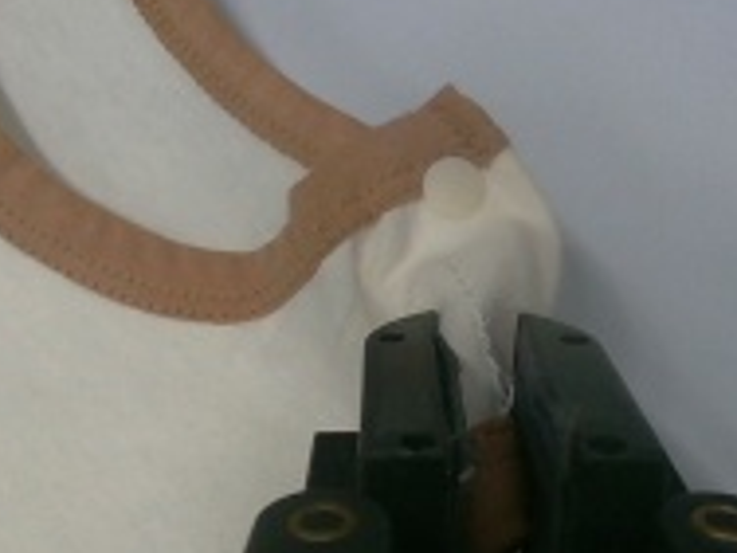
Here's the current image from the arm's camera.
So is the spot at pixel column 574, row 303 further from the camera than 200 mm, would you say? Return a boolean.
false
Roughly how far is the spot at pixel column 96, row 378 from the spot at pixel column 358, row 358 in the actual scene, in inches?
1.5 in
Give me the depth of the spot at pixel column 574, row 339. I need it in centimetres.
9.7 cm
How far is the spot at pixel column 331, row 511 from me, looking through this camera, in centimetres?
7.0 cm
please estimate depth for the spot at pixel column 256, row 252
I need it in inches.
5.1 in
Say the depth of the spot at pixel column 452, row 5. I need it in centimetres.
17.4 cm
